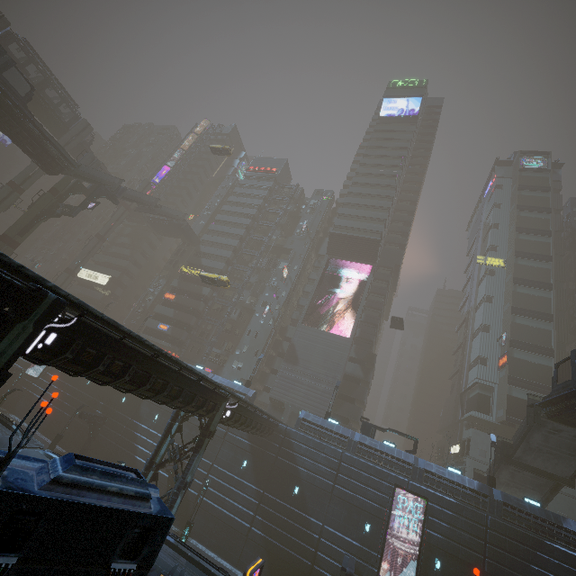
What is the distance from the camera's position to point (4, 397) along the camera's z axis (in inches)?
971

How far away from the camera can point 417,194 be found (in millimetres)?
62938

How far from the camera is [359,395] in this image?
142ft

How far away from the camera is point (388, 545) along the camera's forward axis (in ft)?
77.9

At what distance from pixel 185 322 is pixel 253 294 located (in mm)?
13164

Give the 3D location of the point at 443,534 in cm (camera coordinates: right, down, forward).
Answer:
(1253, 1987, 2325)

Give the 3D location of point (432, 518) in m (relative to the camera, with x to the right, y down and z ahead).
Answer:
(11.98, 19.15, 23.89)

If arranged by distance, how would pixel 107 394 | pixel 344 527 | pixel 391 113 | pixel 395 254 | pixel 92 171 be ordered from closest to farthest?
1. pixel 344 527
2. pixel 107 394
3. pixel 92 171
4. pixel 395 254
5. pixel 391 113

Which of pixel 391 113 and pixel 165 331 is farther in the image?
pixel 391 113

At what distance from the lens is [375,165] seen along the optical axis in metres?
60.6

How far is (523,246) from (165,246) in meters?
78.4

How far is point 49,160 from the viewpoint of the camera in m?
36.2

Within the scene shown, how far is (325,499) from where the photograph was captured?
2627cm

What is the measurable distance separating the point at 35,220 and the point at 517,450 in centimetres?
6284

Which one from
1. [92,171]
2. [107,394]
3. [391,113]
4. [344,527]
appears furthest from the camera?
[391,113]

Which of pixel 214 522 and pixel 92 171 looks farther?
pixel 92 171

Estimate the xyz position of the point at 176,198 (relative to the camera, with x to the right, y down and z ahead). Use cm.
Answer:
(-2904, -2340, 7525)

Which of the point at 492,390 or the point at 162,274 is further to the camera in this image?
the point at 162,274

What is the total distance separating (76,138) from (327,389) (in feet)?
202

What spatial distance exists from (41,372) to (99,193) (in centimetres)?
2632

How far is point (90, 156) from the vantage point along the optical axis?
147ft

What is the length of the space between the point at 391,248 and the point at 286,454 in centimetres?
4148

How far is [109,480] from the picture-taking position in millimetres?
4527
